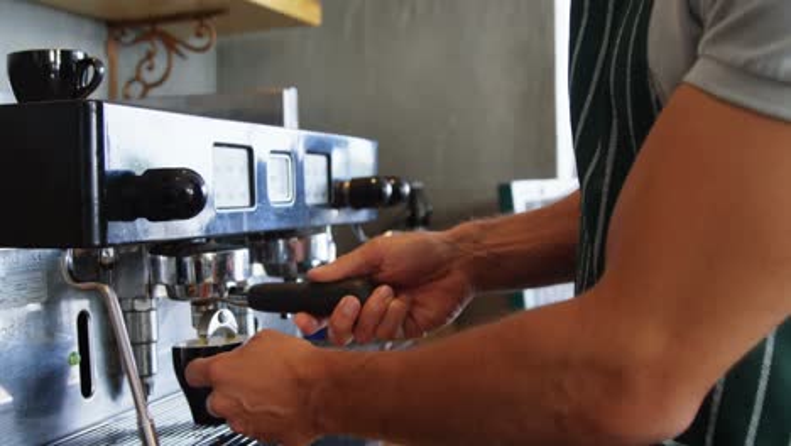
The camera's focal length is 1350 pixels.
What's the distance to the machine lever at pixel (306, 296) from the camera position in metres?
1.31 meters
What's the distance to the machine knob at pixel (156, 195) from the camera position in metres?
1.21 meters
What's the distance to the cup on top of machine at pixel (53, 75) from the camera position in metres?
1.25 meters
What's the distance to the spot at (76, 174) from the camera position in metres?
1.19 meters
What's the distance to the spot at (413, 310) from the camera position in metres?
1.47 meters
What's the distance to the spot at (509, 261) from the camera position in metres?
1.51 meters
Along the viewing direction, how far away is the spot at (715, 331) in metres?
1.00 meters
